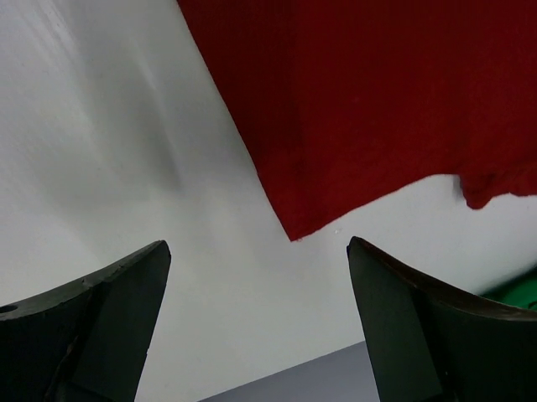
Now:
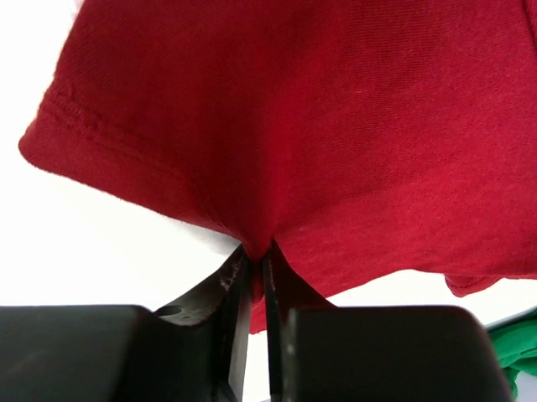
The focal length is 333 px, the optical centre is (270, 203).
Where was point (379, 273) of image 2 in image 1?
[403, 175]
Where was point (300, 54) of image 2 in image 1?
out of view
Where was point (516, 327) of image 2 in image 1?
[518, 281]
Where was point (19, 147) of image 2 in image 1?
out of view
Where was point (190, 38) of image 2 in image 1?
out of view
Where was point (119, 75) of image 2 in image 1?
out of view
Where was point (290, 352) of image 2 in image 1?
on the gripper
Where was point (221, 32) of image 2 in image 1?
out of view
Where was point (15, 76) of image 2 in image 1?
out of view
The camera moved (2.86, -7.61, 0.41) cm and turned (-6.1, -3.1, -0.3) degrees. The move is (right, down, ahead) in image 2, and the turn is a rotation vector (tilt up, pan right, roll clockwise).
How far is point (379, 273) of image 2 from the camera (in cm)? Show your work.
Same point in image 1: (403, 175)
Lens distortion: small
Without the rotation = (403, 175) rotated by (6.1, 3.1, 0.3) degrees = (427, 138)
Shift in y = 138 - 273 = -135 px
Pixels from centre = 138 - 203 = -65 px
Depth = (focal length * move down - pixels from centre * move ahead) / shift = (333 * (-7.61) - (-65) * 0.41) / (-135) = (-2534.13 - (-26.65)) / (-135) = -2507.48 / (-135) = 18.6 cm
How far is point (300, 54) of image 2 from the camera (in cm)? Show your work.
Same point in image 1: out of view, so can't triangulate
Estimated depth ≈ 9.0 cm
